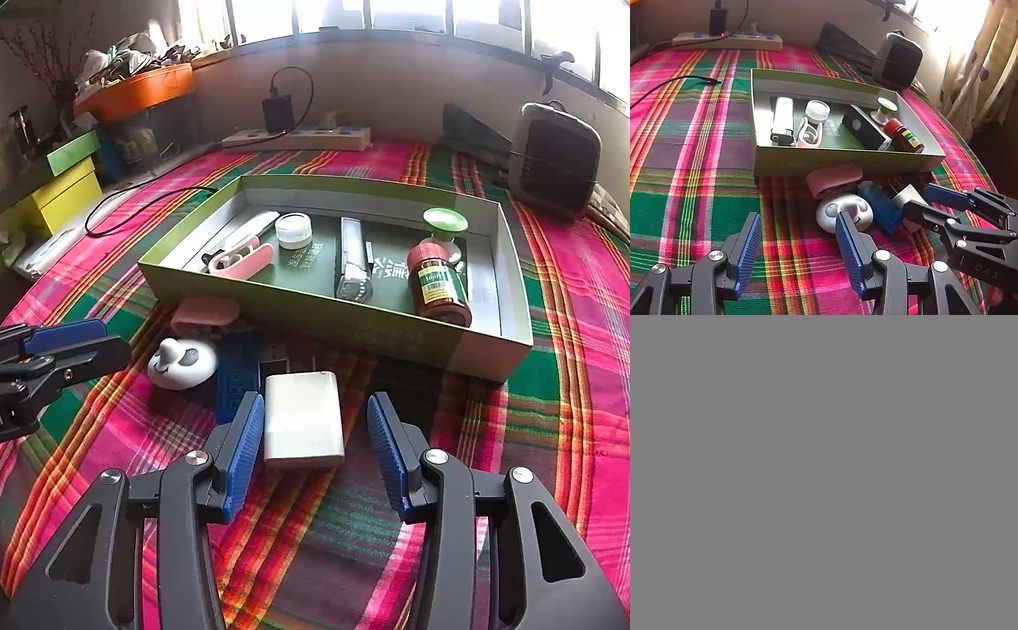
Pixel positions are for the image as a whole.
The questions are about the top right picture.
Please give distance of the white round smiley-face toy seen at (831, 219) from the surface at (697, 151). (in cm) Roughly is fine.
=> 13
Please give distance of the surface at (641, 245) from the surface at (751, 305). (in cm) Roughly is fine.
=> 9
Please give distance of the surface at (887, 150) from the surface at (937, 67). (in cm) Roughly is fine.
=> 67
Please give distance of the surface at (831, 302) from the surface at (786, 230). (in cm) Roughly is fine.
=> 6
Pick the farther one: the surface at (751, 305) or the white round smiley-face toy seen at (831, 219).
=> white round smiley-face toy seen at (831, 219)
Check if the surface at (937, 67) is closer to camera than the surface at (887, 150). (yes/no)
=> no
